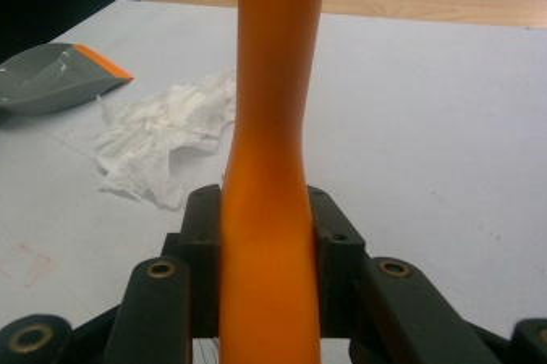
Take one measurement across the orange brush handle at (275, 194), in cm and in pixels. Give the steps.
Physical size ≈ 2.1 cm
Edges: (224, 194), (306, 194)
Size in the image = 306 - 224 = 82 px
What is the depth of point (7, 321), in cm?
22.8
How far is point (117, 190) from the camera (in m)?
0.288
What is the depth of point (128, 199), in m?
0.279
